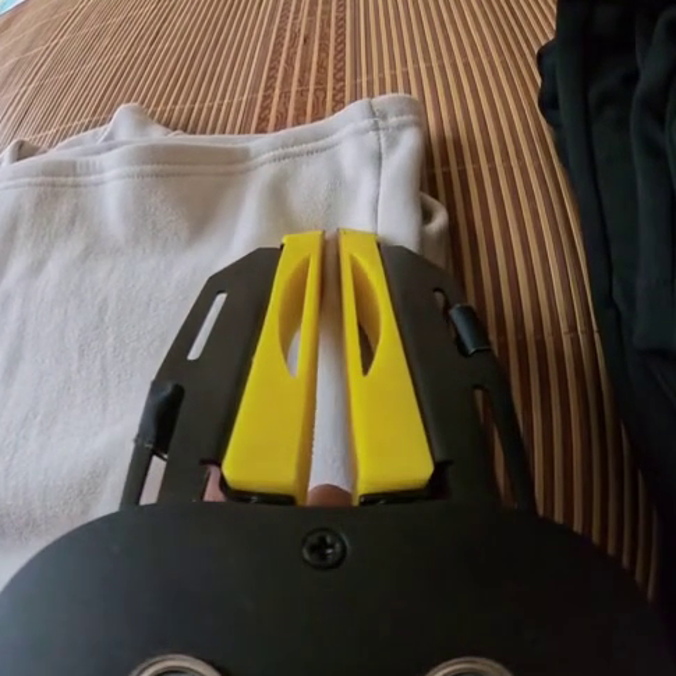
Query: How far off is pixel column 570, row 290 from whoever took this picture (centimeters)? Just the number.
Result: 14.8
Query: How far off is pixel column 368, row 411 from whoever took this picture (centimeters)? Just the number.
Result: 7.5
Query: How far off is pixel column 227, row 121 from whoever took this picture (centimeters)? Just the number.
Result: 20.7
Query: How far off is pixel column 205, row 378 from whoever took this picture (centimeters)? Just the number.
Result: 7.8
